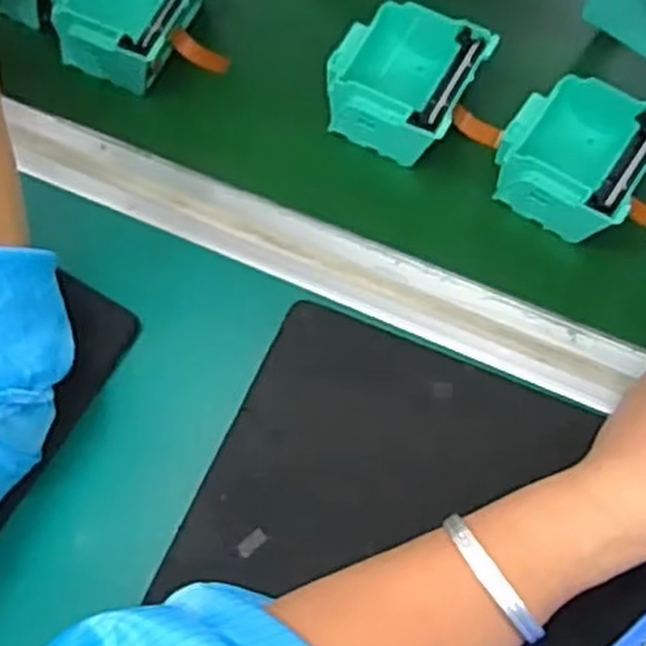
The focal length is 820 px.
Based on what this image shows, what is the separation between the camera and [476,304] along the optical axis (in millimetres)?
435

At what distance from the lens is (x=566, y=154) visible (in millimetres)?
445

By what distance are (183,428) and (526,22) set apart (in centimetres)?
32.8

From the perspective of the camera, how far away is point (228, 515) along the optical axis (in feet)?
1.302

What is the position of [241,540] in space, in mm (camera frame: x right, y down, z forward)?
(-39, 106, 392)

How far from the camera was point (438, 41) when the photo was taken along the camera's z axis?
1.549 ft

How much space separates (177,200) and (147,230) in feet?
0.081

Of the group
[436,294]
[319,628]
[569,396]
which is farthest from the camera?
[436,294]

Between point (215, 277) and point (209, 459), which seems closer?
point (209, 459)

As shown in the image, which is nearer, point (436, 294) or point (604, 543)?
point (604, 543)

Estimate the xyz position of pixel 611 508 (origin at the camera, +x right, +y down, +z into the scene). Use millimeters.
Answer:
(119, 76, 317)

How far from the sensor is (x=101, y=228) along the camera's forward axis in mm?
472

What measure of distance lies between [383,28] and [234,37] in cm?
9.9

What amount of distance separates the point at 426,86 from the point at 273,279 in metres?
0.136

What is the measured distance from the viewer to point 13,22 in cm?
54.1

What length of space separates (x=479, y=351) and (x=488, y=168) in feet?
0.370

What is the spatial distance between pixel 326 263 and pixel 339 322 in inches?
1.51

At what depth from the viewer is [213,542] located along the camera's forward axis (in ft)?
1.292

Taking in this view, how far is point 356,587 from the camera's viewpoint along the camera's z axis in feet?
1.054

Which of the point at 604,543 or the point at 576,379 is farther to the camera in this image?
the point at 576,379

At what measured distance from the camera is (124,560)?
402mm

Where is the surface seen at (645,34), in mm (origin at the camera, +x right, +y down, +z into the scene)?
(181, -160, 463)

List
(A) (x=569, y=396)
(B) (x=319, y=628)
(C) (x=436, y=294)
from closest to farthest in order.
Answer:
(B) (x=319, y=628)
(A) (x=569, y=396)
(C) (x=436, y=294)
